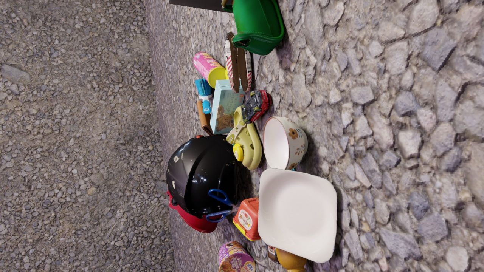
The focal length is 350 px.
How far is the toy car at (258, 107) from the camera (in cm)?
85.7
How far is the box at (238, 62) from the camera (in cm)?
91.9
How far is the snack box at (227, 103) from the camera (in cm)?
102.1
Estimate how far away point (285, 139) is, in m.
0.666
